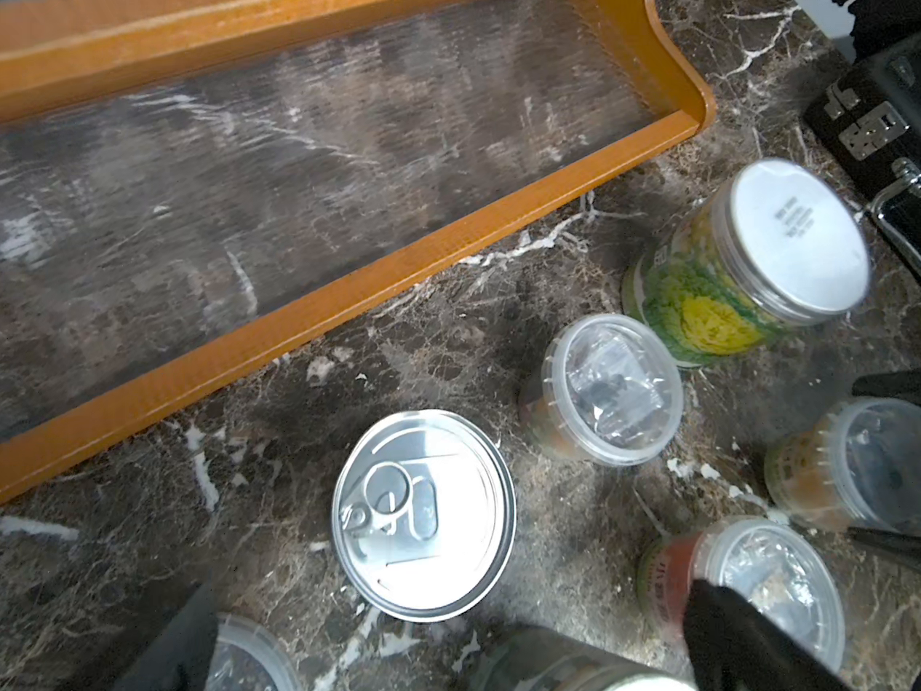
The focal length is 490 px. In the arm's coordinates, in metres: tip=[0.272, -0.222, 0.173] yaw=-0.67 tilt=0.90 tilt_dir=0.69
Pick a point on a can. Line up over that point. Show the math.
Can: at (423, 512)
Spot straight below the gripper: (386, 584)
Offset right in the image ≈ 0.014 m
Offset up in the image ≈ 0.024 m
Image right, in the arm's axes = (cos(yaw), sin(yaw)) = (cos(-0.67), sin(-0.67)) = (0.784, -0.621)
Image up, in the arm's axes = (-sin(yaw), cos(yaw)) = (0.621, 0.784)
Move = offset right × image right + offset up × image up = 0.014 × (0.784, -0.621) + 0.024 × (0.621, 0.784) = (0.026, 0.010) m
Target = tip + move = (0.272, -0.222) + (0.026, 0.010) = (0.298, -0.212) m
Length of the move = √(0.026² + 0.010²) = 0.028 m
Lined up already (within 0.02 m)? 0.028 ≥ 0.02, so no
